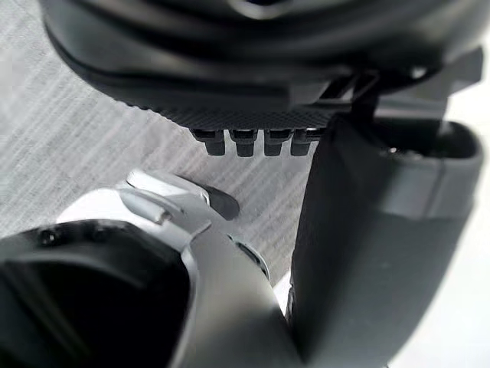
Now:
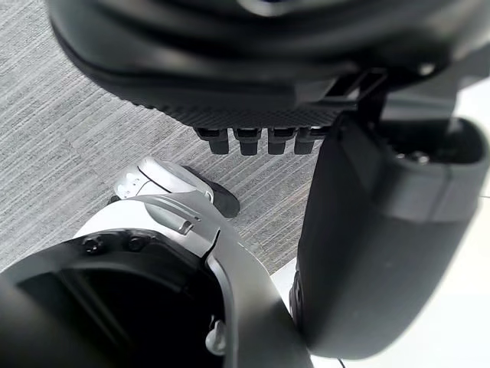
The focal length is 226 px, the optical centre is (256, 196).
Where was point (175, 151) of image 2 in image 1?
[167, 162]
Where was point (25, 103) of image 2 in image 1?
[22, 144]
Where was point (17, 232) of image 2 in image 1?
hidden
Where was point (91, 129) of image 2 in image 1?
[84, 157]
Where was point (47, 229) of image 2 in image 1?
hidden
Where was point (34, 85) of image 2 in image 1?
[27, 126]
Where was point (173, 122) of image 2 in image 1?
[159, 134]
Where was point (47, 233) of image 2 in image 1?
hidden
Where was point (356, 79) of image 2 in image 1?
on the gripper
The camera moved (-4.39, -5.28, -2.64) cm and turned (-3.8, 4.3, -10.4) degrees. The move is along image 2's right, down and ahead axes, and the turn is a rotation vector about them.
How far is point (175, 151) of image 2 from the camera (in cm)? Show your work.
Match in image 1: (167, 162)
Lens distortion: small
With the camera's turn undone = (167, 162) rotated by (3.8, -4.3, 10.4) degrees = (155, 127)
Disparity in y = 127 - 151 = -24 px
Pixels from centre = 127 - 196 = -69 px
Depth = (focal length · move down - pixels from centre · move ahead) / disparity = (226 · (-5.28) - (-69) · (-2.64)) / (-24) = (-1193.28 - 182.16) / (-24) = -1375.44 / (-24) = 57.3 cm
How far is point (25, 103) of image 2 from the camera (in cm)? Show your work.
Match in image 1: (22, 144)
Lens distortion: too large to triangulate
Estimated depth ≈ 53.4 cm
